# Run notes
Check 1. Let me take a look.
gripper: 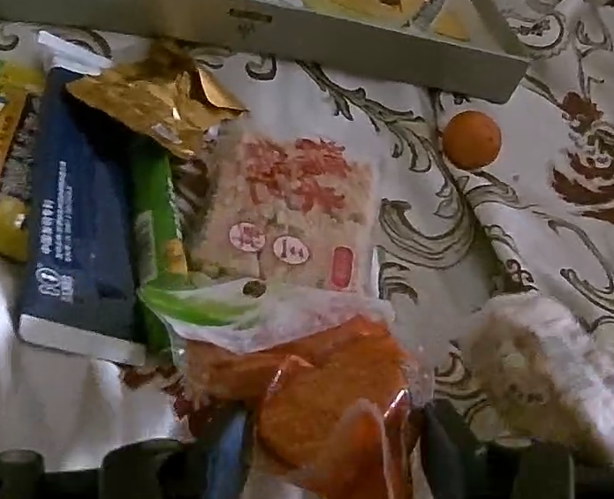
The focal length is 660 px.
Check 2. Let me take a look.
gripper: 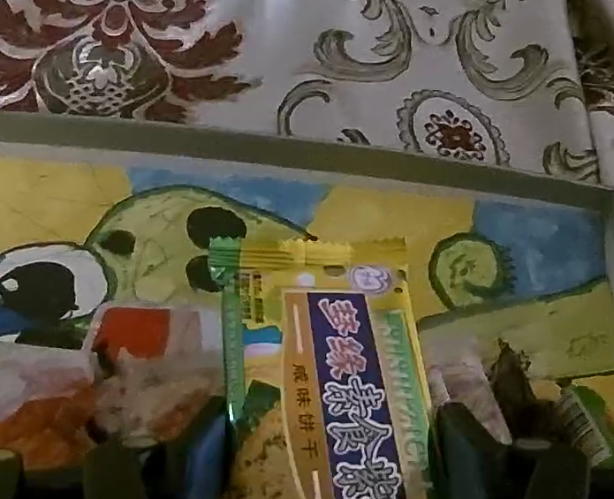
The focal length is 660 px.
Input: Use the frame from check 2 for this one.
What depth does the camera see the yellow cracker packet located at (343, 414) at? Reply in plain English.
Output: It's roughly 14.1 cm from the lens.
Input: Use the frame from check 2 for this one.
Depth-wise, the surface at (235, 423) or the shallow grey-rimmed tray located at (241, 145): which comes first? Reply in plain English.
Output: The surface at (235, 423), I think.
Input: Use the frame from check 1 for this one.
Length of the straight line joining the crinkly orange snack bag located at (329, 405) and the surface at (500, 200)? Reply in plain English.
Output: That's roughly 22.3 cm.
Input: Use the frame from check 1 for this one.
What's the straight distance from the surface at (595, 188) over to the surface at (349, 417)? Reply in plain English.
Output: Approximately 32.3 cm.
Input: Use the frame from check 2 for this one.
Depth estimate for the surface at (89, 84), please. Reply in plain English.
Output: That's 33.2 cm.
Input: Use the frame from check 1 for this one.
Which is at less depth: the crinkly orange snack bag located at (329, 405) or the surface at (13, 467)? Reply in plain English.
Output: The surface at (13, 467) is the nearer one.
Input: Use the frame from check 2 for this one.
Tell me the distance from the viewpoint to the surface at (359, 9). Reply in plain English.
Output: 39.0 cm from the camera.
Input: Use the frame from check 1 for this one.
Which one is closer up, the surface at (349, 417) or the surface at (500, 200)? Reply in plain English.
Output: The surface at (349, 417) is in front.
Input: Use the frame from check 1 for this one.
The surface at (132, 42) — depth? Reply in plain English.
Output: I'd say 32.9 cm.
